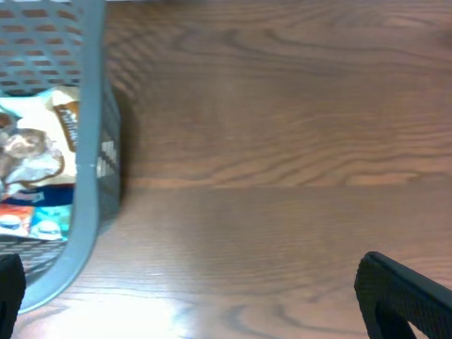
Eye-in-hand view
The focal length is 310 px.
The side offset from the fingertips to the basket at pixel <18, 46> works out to 8.6 in to the left.
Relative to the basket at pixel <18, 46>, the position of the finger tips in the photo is lower.
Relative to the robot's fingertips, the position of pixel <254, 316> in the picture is lower.
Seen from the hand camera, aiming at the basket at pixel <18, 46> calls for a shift up.
